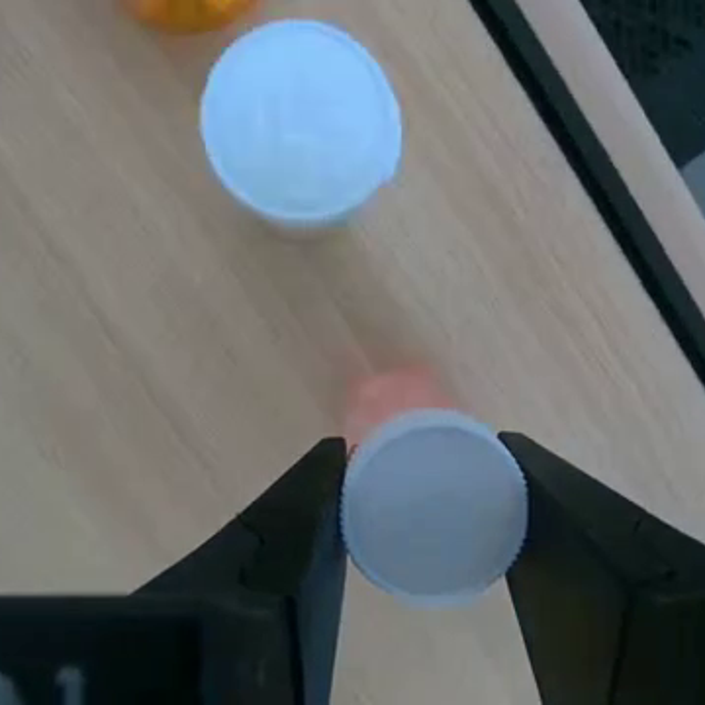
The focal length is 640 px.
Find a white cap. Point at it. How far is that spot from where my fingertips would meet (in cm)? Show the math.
Where the fingertips would meet: at (417, 461), depth ≈ 10.9 cm
White cap: at (300, 126), depth ≈ 8.5 cm
Ahead = object depth − fingertip depth = 8.5 − 10.9 = -2.4 cm
Right of the fingertips ≈ -1.8 cm
Down from the fingertips ≈ -4.9 cm
Straight-line distance = √(ahead² + right² + down²) = √((-2.4)² + (-1.8)² + (-4.9)²) = 5.7 cm
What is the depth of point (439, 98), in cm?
14.6
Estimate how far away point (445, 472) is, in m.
0.086
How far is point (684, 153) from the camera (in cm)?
46.9
